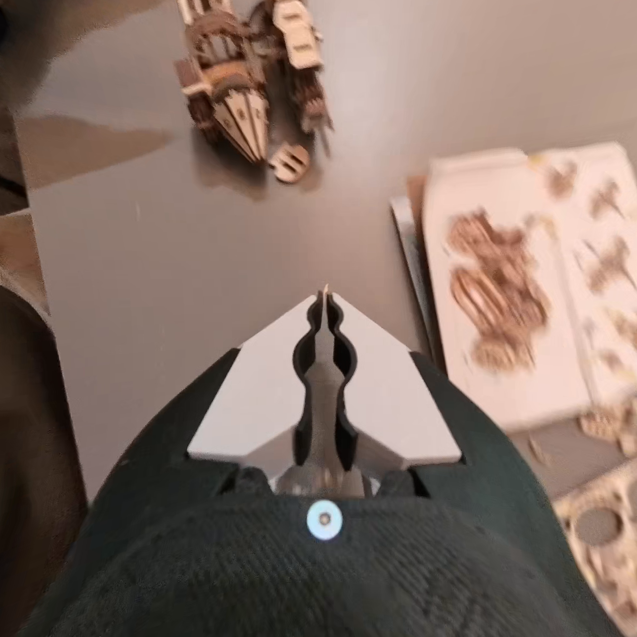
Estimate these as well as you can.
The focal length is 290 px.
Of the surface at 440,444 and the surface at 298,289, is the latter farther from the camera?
yes
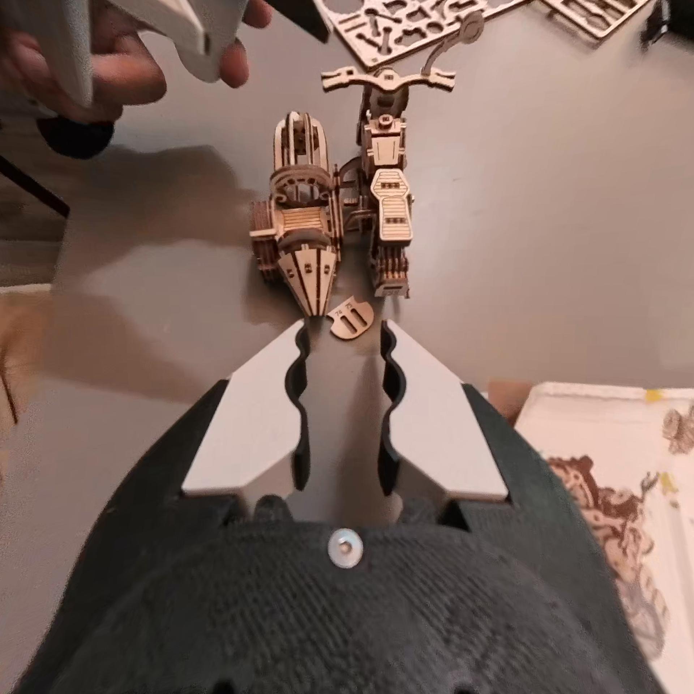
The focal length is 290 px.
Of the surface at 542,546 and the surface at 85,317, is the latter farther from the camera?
yes
